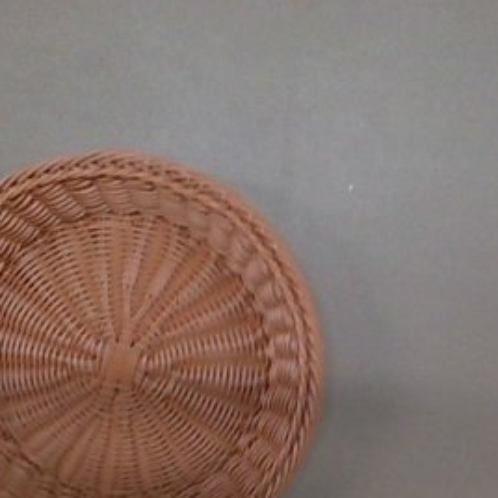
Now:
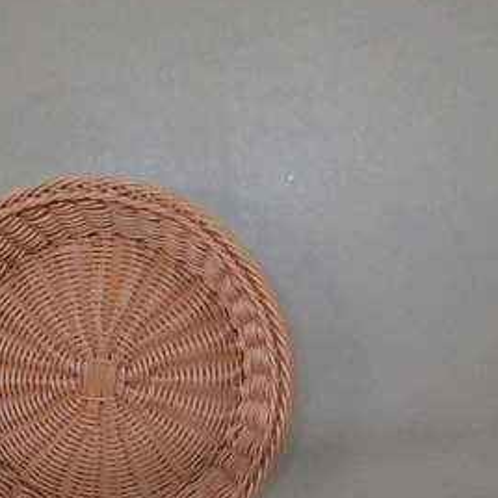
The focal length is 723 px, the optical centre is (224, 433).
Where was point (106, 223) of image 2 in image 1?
[151, 205]
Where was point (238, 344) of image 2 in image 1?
[267, 352]
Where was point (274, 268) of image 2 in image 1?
[317, 278]
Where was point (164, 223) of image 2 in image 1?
[212, 217]
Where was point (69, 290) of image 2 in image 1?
[101, 268]
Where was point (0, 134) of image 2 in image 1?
[53, 89]
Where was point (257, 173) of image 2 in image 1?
[316, 177]
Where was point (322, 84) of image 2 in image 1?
[401, 94]
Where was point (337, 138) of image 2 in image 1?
[406, 153]
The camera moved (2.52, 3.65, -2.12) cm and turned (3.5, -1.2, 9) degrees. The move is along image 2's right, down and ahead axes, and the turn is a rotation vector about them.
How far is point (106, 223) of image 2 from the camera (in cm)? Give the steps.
Match in image 1: (151, 205)
Lens distortion: small
Without the rotation = (151, 205) rotated by (-3.5, 1.2, -9) degrees = (137, 266)
Shift in y = 266 - 223 = 43 px
Pixels from centre = 266 - 433 = -167 px
Depth = (focal length * move down - pixels from centre * move ahead) / shift = (723 * 3.65 - (-167) * (-2.12)) / 43 = (2638.95 - 354.04) / 43 = 2284.91 / 43 = 53.1 cm
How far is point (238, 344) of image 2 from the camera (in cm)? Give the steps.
Match in image 1: (267, 352)
Lens distortion: small
Without the rotation = (267, 352) rotated by (-3.5, 1.2, -9) degrees = (272, 389)
Shift in y = 389 - 344 = 45 px
Pixels from centre = 389 - 433 = -44 px
Depth = (focal length * move down - pixels from centre * move ahead) / shift = (723 * 3.65 - (-44) * (-2.12)) / 45 = (2638.95 - 93.28) / 45 = 2545.67 / 45 = 56.6 cm
